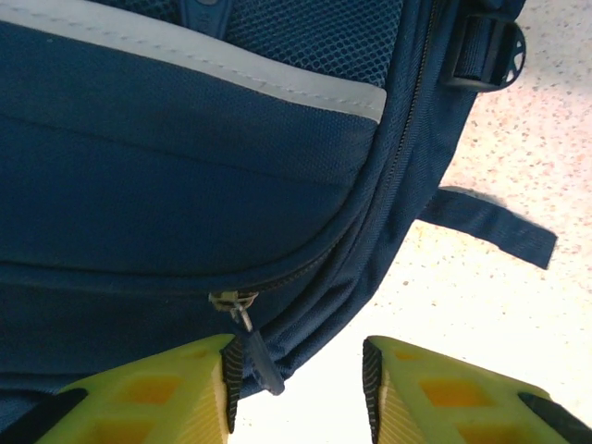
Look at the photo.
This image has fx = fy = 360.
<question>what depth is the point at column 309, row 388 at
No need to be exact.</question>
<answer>207mm</answer>
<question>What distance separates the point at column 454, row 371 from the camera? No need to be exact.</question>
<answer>70mm</answer>
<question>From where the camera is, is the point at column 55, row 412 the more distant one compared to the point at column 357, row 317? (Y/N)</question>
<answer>N</answer>
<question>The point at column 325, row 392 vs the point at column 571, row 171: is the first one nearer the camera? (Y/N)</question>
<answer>Y</answer>
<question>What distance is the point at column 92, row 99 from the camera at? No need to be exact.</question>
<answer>82mm</answer>
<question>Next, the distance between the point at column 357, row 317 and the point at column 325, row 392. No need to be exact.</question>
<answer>47mm</answer>
